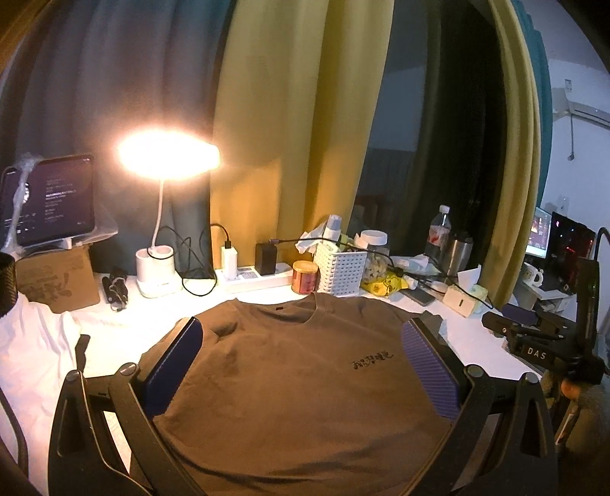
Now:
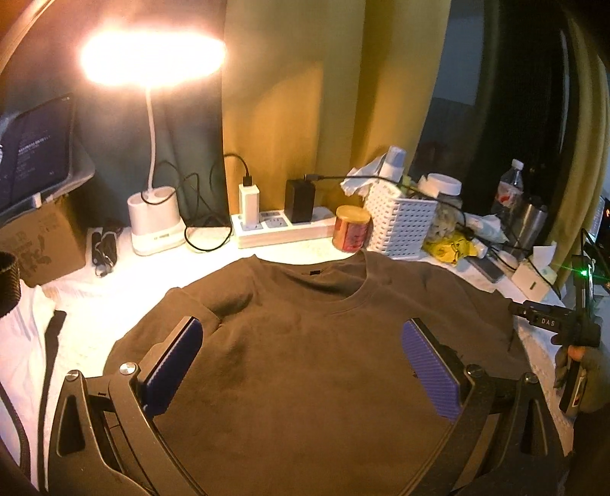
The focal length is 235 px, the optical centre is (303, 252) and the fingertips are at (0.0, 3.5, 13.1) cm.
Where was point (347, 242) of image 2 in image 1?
[302, 287]
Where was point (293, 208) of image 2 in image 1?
[261, 264]
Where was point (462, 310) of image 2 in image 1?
[392, 326]
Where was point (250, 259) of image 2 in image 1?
[233, 301]
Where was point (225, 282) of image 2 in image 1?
[218, 314]
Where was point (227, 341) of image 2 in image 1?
[223, 350]
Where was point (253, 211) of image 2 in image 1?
[233, 266]
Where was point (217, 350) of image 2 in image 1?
[215, 357]
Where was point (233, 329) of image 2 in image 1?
[227, 343]
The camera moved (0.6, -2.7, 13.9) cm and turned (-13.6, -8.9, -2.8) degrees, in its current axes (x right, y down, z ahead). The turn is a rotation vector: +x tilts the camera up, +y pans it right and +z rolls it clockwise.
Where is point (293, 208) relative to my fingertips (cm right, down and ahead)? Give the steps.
Same point in image 1: (261, 264)
Lens distortion: small
With the camera's turn undone = (261, 264) rotated by (13.6, 8.9, 2.8) degrees = (299, 207)
Shift in x = 299 - 293 = 6 px, too small to triangulate
Estimated depth ≈ 37.3 cm
Right of the camera = (x - centre x) · depth / focal length = (293 - 303) · 37.3 / 235 = -1.6 cm
Down from the camera = (y - centre y) · depth / focal length = (208 - 252) · 37.3 / 235 = -7.0 cm
Offset = (right, down, depth) - fingertips = (-1.6, -7.0, 37.3) - (0.0, 3.5, 13.1) = (-1.6, -10.5, 24.2) cm
Would the fingertips close on that exact spot? no
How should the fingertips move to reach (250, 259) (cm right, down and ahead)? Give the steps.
Same point in image 1: (233, 301)
Lens distortion: too large to triangulate
Estimated depth ≈ 31.9 cm
Right of the camera ≈ -7.4 cm
Down from the camera ≈ 1.1 cm
Offset = (right, down, depth) - fingertips = (-7.4, 1.1, 31.9) - (0.0, 3.5, 13.1) = (-7.4, -2.4, 18.8) cm
Would the fingertips close on that exact spot? no
